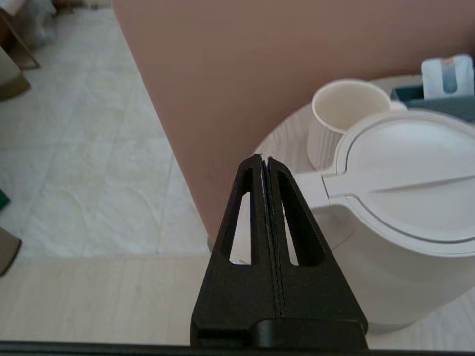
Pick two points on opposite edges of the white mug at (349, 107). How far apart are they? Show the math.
Physical size ≈ 10.5 cm
Endpoints: (307, 139), (378, 87)
Size in pixels = √((378 − 307)² + (139 − 87)²) = 88 px
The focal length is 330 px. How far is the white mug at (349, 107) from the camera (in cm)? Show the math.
Depth = focal length × physical size ÷ size in pixels = 330 × 10.5 ÷ 88 = 39.4 cm
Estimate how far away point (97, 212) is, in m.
1.328
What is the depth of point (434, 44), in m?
0.503
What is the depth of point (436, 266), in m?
0.203
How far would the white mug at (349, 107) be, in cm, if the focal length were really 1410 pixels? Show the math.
Depth = focal length × physical size ÷ size in pixels = 1410 × 10.5 ÷ 88 = 168.2 cm
